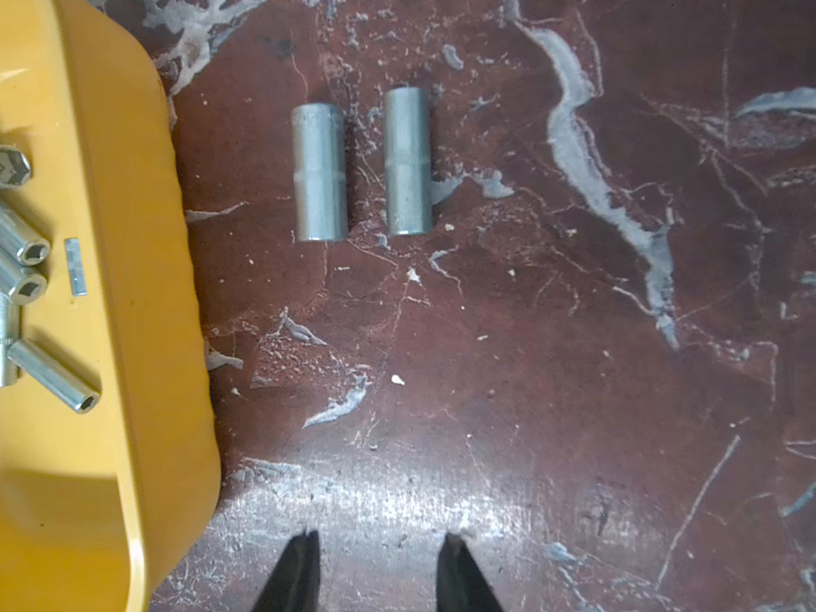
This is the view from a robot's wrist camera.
If the thin socket at pixel x=31, y=358 were nudged toward the picture's centre line, which way would it travel, left or right?
right
If this image were rotated 180 degrees, which side of the gripper would the slim silver steel socket at pixel x=8, y=275 be on, left or right?
right
Pushed sideways the short way to the frame's border, which border does the thin socket at pixel x=31, y=358 hit, right or left?
left
To tow the slim silver steel socket at pixel x=8, y=275 toward the nearer side edge of the picture, do you pull it left?
yes
